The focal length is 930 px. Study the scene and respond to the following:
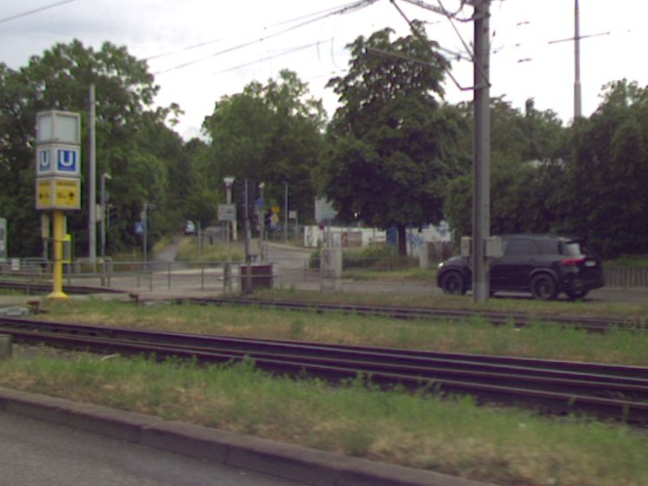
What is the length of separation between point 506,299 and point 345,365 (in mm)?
15904

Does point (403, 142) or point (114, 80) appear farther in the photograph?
point (114, 80)

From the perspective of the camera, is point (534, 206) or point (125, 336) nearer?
point (125, 336)

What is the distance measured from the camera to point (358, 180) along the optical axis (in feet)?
145

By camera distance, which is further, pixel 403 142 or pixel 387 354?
pixel 403 142

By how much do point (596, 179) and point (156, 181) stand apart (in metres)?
36.2

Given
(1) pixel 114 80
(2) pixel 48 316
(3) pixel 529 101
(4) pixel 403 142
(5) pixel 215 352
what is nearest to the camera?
(5) pixel 215 352

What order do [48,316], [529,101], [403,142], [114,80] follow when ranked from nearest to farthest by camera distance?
[48,316] < [529,101] < [403,142] < [114,80]

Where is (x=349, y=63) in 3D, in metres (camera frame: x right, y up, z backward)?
(1.37, 9.03, -47.81)

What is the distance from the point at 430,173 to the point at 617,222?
43.7 feet

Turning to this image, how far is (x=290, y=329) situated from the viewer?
1600 centimetres

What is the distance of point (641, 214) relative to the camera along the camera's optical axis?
30.7 meters

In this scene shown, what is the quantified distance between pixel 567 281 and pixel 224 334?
11.5 m

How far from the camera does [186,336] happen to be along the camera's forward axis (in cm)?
1477

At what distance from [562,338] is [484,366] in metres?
3.57

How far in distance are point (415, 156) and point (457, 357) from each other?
3326cm

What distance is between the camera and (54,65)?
66237 millimetres

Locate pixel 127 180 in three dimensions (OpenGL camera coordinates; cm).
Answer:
(-1287, 402, -6186)

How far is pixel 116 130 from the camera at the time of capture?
6969 cm

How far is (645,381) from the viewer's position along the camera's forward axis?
940 cm

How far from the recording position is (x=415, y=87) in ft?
148

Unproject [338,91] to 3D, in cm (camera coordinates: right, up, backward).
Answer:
(83, 754, -4755)

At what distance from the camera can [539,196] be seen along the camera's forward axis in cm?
3130
